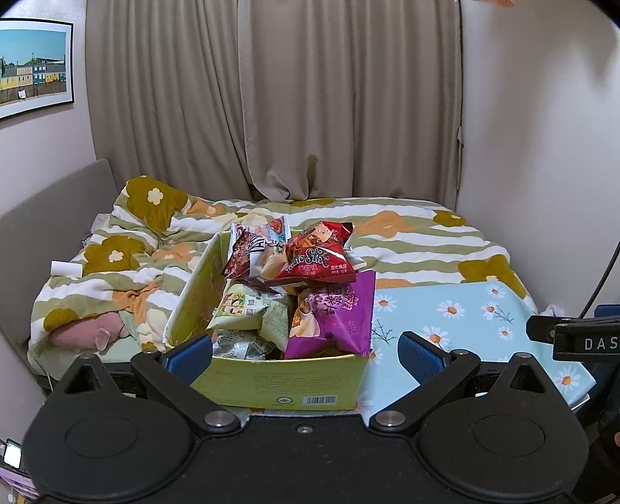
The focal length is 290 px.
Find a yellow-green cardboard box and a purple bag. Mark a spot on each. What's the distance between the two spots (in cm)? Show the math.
Yellow-green cardboard box: at (328, 382), depth ≈ 32.1 cm
Purple bag: at (330, 314), depth ≈ 31.5 cm
Offset across the image ≈ 8.4 cm
Depth offset = 32.1 − 31.5 = 0.6 cm
Straight-line distance = √(offset across the image² + depth offset²) = √(8.4² + 0.6²) = 8.4 cm
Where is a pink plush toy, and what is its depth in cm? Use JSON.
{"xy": [97, 331], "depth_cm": 68.5}
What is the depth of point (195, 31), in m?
1.03
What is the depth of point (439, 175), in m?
1.56
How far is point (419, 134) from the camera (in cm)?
142.0
